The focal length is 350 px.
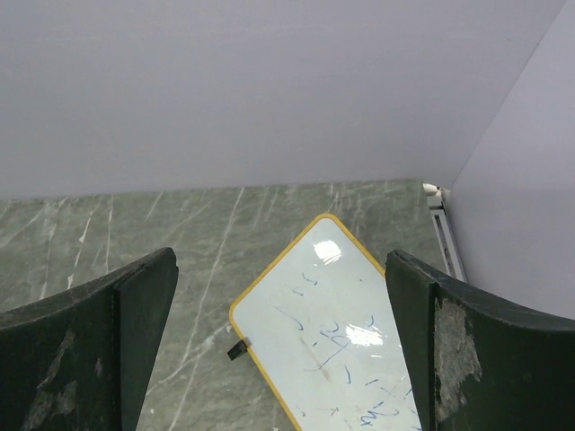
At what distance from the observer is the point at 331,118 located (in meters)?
0.511

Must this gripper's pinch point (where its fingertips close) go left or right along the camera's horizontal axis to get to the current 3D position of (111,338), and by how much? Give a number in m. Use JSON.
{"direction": "left", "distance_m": 0.046}

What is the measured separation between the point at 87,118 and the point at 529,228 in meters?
0.605

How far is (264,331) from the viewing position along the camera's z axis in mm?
466

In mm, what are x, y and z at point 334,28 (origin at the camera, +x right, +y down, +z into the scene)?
(45, -207, 393)

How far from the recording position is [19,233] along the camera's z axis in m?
0.609

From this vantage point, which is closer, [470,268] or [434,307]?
[434,307]

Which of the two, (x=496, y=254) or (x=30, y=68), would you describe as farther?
(x=496, y=254)

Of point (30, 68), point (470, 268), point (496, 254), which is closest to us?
point (30, 68)

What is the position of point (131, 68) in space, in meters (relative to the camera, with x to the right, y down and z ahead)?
(-0.200, -0.177, 0.430)

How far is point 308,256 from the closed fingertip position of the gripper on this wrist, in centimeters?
30.6

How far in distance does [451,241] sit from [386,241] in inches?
4.66

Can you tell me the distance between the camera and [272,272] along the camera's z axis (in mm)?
474

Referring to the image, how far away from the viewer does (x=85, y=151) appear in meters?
0.552

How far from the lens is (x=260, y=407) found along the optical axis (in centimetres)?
46.1

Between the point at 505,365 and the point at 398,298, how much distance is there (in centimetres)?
6.5

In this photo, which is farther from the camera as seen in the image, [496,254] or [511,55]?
[496,254]

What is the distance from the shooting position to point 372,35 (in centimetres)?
40.1

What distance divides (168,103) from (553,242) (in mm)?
502

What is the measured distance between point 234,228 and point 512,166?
423mm

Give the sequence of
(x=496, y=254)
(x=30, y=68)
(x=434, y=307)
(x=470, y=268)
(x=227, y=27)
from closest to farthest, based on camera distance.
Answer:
(x=434, y=307), (x=227, y=27), (x=30, y=68), (x=496, y=254), (x=470, y=268)

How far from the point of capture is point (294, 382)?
43.6 centimetres

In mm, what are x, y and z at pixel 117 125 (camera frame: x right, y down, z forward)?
(-257, -127, 509)

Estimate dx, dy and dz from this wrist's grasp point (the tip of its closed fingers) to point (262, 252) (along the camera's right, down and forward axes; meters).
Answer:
(-0.048, 0.048, 0.428)

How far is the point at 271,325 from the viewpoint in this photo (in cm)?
46.3

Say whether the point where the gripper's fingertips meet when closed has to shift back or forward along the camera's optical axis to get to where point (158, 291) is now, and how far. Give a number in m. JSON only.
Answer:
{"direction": "back", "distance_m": 0.023}

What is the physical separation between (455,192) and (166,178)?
0.512 metres
